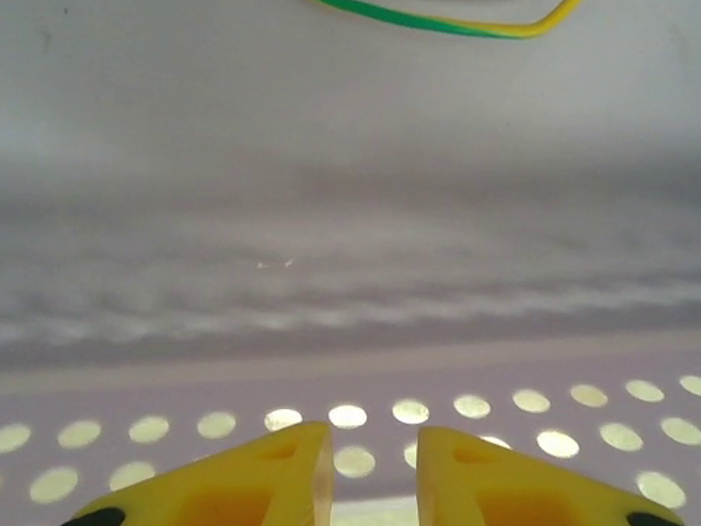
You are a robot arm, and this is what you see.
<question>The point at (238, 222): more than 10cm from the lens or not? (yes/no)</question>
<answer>Yes.</answer>
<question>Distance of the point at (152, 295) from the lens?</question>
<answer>Maybe 14.1cm.</answer>
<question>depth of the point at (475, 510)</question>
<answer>Approximately 6.5cm.</answer>
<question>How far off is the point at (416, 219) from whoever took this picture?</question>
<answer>About 13.6cm from the camera.</answer>
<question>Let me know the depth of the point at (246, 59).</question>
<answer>It's 12.3cm away.</answer>
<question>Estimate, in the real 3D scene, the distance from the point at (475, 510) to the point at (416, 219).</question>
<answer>My estimate is 8.1cm.</answer>
